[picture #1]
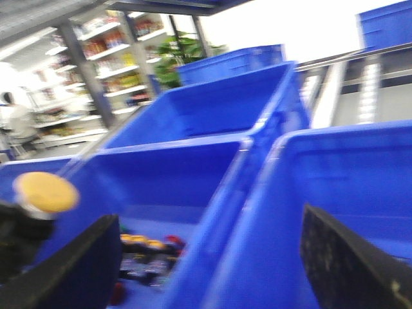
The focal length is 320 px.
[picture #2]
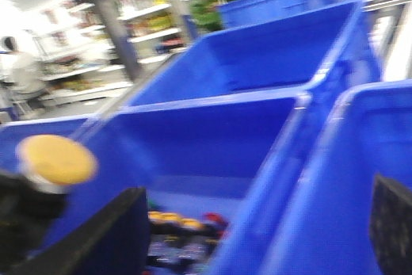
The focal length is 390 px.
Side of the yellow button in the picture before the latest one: left.
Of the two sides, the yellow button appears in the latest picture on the left.
